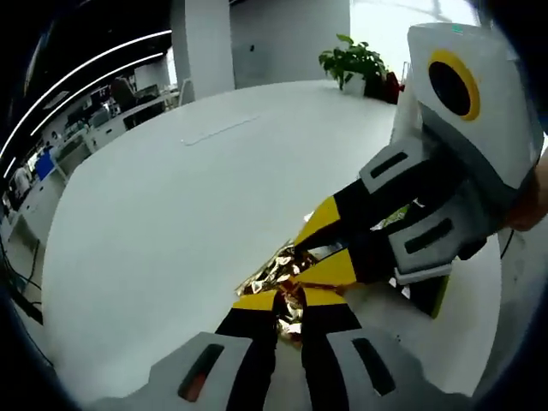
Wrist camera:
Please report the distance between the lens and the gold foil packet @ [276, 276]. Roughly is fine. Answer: 13 cm.
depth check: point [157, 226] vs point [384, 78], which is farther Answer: Point [384, 78].
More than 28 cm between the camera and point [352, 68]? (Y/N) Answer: Y.
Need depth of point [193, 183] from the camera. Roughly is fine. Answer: 22 cm.
